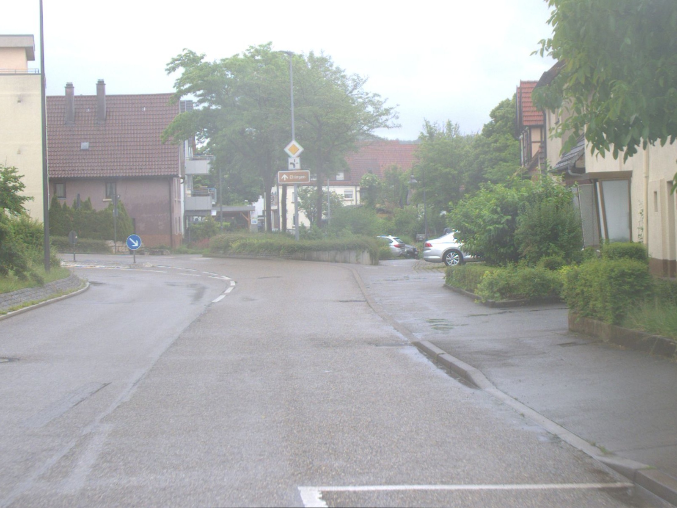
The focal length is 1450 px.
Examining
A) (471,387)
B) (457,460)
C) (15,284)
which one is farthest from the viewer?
(15,284)

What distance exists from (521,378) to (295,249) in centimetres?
4521

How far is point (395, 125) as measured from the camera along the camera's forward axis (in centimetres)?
6061

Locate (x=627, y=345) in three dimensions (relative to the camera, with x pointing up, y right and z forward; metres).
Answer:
(-1.02, 3.24, 16.35)

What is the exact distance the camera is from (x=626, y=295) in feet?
54.1

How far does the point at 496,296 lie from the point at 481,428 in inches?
580

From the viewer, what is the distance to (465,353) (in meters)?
17.1

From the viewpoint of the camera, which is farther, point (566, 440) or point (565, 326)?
point (565, 326)

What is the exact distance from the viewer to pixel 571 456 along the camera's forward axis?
995cm

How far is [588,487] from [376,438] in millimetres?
2422

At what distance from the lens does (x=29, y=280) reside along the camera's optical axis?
33.0 metres

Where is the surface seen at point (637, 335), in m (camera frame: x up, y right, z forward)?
(-0.89, 3.28, 16.00)

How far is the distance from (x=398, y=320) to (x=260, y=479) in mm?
14834

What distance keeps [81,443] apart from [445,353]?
739cm

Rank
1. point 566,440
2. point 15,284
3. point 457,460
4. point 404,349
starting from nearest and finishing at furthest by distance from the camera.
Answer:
point 457,460, point 566,440, point 404,349, point 15,284

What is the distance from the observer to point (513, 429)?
443 inches

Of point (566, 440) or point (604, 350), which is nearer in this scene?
point (566, 440)

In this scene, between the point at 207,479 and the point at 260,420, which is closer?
the point at 207,479

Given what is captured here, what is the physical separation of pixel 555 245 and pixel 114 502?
20.4m

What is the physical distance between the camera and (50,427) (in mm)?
11326

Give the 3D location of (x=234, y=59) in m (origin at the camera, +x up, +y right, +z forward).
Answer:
(8.77, -4.76, 65.94)

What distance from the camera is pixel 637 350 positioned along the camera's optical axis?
1607 cm

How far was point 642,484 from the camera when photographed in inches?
338
